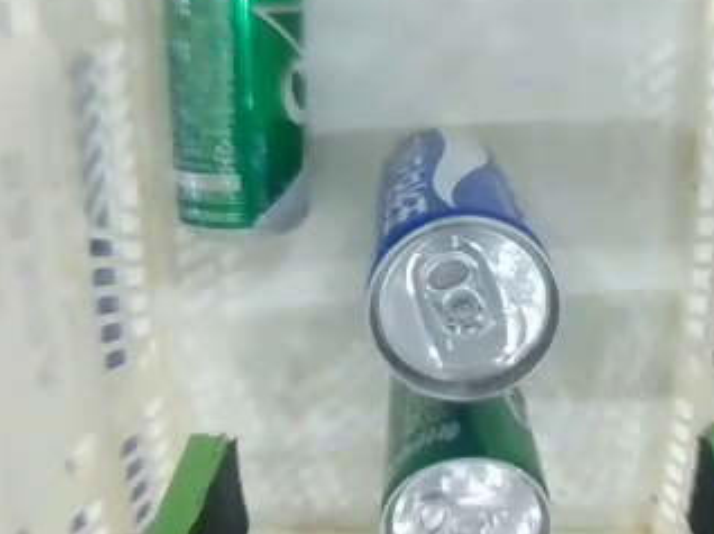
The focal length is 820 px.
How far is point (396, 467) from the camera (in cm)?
24.1
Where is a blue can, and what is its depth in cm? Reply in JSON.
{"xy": [459, 270], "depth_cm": 20.6}
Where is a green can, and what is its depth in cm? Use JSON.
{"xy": [239, 48], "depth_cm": 26.7}
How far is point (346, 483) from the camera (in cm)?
37.5
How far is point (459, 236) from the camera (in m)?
0.20
